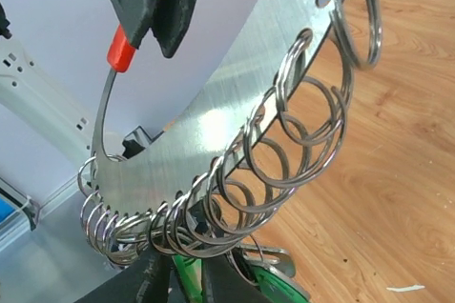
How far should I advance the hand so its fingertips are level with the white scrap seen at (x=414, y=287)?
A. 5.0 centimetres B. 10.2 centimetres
B

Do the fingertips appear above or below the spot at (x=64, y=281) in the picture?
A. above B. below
A

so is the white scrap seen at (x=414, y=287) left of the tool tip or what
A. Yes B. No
B

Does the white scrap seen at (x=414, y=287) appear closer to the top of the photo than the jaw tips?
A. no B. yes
A

